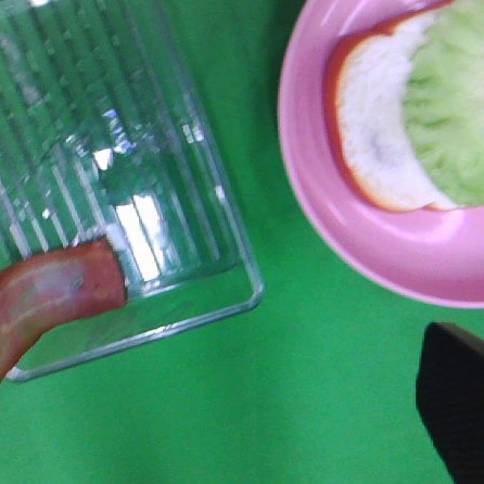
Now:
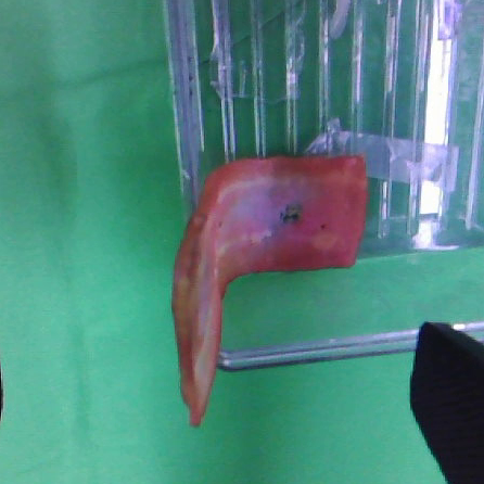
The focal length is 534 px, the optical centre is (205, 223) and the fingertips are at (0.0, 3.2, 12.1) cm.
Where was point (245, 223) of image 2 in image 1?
[46, 293]
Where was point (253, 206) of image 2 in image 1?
[49, 282]
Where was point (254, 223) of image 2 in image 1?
[53, 292]
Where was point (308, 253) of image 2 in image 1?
[95, 303]
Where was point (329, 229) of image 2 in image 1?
[101, 286]
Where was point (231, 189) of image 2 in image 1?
[26, 276]
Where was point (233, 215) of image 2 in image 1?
[35, 290]
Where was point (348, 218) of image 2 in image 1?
[110, 277]
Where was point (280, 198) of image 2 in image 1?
[67, 274]
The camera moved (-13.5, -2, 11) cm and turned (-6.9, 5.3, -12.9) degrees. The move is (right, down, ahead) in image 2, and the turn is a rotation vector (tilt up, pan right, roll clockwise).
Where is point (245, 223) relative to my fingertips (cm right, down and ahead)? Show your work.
Same point in image 1: (46, 293)
Lens distortion: small
Without the rotation = (46, 293) rotated by (6.9, -5.3, 12.9) degrees = (-13, 186)
Disparity in x = -13 − 245 = -258 px
Pixels from centre = -13 − 205 = -218 px
Depth = (focal length × move right − pixels from centre × move ahead) / disparity = (534 × (-13.5) − (-218) × 11) / (-258) = (-7209 − (-2398)) / (-258) = -4811 / (-258) = 18.6 cm
Right of the camera = (x − centre x) × depth / focal length = (245 − 205) × 18.6 / 534 = 1.4 cm
Down from the camera = (y − centre y) × depth / focal length = (223 − 223) × 18.6 / 534 = 0.0 cm
Offset = (right, down, depth) − fingertips = (1.4, 0.0, 18.6) − (0.0, 3.2, 12.1) = (1.4, -3.2, 6.5) cm
Would closing now pinch that exact spot? no
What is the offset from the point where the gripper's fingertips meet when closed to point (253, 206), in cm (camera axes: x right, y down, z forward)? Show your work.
Same point in image 1: (49, 282)
Lens distortion: small
Without the rotation = (49, 282) rotated by (6.9, -5.3, 12.9) degrees = (-8, 176)
Disparity in x = -8 − 253 = -261 px
Pixels from centre = -8 − 205 = -213 px
Depth = (focal length × move right − pixels from centre × move ahead) / disparity = (534 × (-13.5) − (-213) × 11) / (-261) = (-7209 − (-2343)) / (-261) = -4866 / (-261) = 18.6 cm
Right of the camera = (x − centre x) × depth / focal length = (253 − 205) × 18.6 / 534 = 1.7 cm
Down from the camera = (y − centre y) × depth / focal length = (206 − 223) × 18.6 / 534 = -0.6 cm
Offset = (right, down, depth) − fingertips = (1.7, -0.6, 18.6) − (0.0, 3.2, 12.1) = (1.7, -3.8, 6.5) cm
Would closing now pinch that exact spot? no
